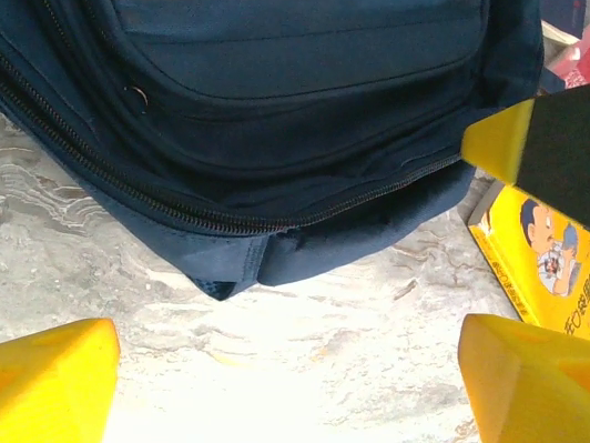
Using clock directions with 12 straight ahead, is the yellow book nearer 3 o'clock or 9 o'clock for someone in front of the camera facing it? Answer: 9 o'clock.
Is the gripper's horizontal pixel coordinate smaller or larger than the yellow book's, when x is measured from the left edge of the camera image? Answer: Smaller.
